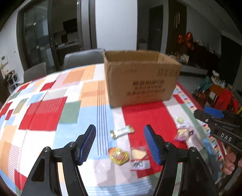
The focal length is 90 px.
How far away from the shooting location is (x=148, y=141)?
0.098 metres

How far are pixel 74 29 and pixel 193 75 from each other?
14.740 ft

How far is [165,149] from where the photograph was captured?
0.231ft

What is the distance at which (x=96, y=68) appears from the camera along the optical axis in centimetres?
57.1

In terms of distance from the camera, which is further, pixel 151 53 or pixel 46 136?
pixel 151 53

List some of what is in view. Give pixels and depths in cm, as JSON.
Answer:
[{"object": "open cardboard box", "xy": [140, 81], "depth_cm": 24.5}, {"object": "patchwork-clothed table", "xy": [45, 114], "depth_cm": 27.6}]

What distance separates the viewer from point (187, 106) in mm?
302

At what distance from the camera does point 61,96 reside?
1.183 ft

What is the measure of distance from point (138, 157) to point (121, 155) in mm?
41

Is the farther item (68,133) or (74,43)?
(74,43)

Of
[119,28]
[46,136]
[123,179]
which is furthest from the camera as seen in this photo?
[119,28]

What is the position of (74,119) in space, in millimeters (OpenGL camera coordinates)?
(-143, -53, -269)

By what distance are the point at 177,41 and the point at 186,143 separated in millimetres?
2748

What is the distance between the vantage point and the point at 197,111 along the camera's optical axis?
0.134 meters

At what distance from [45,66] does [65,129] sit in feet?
2.396

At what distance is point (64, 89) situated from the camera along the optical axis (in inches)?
15.73

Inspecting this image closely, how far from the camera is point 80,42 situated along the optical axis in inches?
49.54

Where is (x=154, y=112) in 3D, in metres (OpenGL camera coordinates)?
(0.113, -0.032, -0.288)
